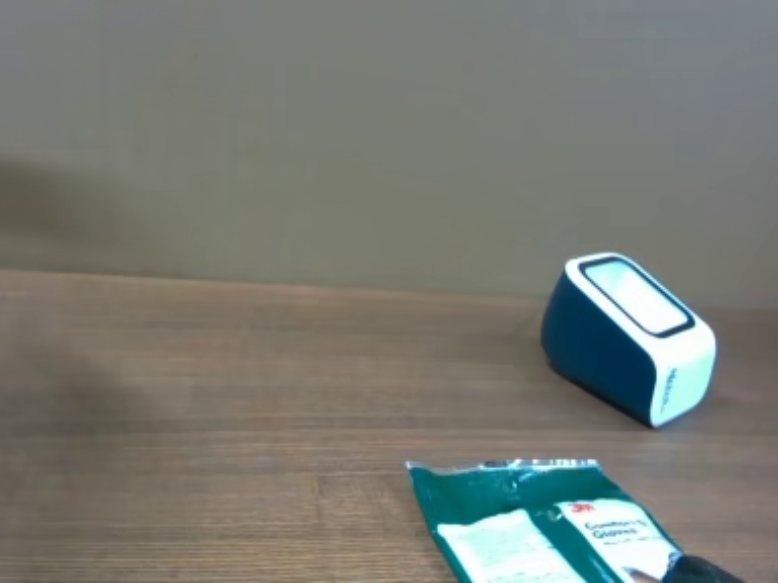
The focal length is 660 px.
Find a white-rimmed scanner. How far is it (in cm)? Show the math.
Position in the image: (627, 341)
Endpoints: (554, 292), (708, 384)
Size in pixels = √((708 - 554)² + (384 - 292)²) = 179 px
Actual size ≈ 13.5 cm
Distance = focal length · actual size / size in pixels = 660 · 13.5 / 179 = 49.8 cm
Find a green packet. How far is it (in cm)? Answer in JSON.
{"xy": [558, 553], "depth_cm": 33.0}
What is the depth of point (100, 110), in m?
0.533
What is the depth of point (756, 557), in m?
0.369
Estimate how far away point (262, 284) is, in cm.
61.8
